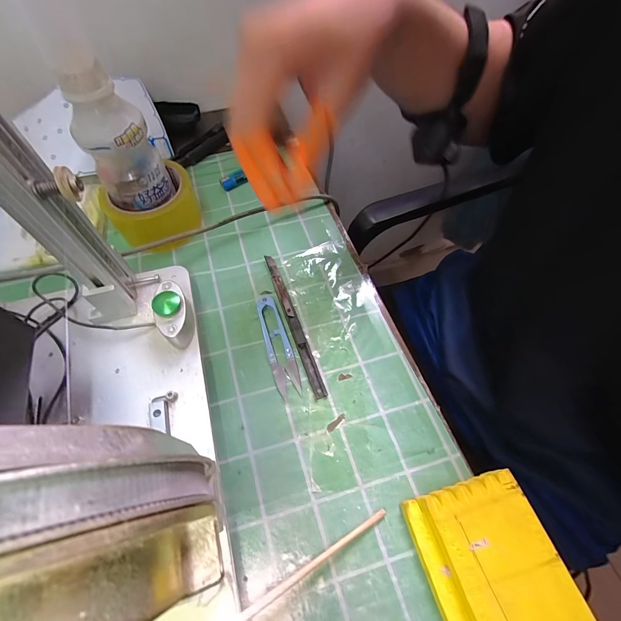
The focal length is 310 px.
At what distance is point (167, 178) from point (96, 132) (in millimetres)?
76

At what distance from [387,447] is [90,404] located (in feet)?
0.80

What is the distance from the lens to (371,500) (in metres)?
0.23

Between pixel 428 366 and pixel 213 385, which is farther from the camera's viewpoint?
pixel 428 366

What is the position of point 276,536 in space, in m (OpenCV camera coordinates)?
(-0.026, 0.166, 0.213)

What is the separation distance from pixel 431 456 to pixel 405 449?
0.02m

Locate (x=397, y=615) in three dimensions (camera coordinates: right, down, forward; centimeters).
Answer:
(5.7, 20.2, 19.4)

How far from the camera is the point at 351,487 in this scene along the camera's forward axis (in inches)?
9.11

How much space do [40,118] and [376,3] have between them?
1.326 ft

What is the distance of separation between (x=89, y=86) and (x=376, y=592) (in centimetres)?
42.6

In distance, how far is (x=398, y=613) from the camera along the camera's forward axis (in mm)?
194

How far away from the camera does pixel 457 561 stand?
0.629ft

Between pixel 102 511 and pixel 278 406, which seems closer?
pixel 102 511

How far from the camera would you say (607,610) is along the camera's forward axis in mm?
532

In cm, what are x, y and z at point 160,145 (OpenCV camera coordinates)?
(-20.5, -22.1, 41.6)

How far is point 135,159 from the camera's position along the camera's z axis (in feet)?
0.93

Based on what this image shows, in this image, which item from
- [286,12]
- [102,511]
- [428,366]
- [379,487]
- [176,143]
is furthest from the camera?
[176,143]

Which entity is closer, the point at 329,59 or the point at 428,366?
the point at 329,59

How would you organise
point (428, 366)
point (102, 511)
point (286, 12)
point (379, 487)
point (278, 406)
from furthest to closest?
point (428, 366), point (278, 406), point (379, 487), point (286, 12), point (102, 511)

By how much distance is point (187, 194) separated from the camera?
33.7 centimetres

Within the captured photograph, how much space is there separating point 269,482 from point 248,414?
5.6 cm

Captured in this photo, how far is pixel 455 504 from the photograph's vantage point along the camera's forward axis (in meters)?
0.21

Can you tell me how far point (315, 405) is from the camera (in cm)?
26.3
